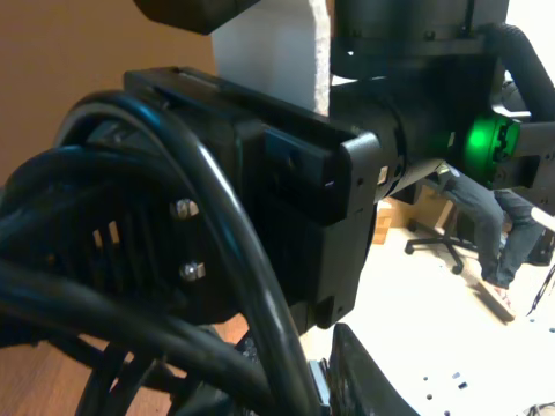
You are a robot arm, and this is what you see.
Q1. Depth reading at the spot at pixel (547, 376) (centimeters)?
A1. 29.8

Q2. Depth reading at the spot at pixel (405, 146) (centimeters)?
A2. 15.8

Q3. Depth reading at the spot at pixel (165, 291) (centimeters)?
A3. 10.9

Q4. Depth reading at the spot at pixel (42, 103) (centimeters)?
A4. 66.5

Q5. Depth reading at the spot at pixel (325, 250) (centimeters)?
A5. 10.4

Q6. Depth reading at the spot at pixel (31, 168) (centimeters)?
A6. 9.5

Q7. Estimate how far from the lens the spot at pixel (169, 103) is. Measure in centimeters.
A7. 11.7

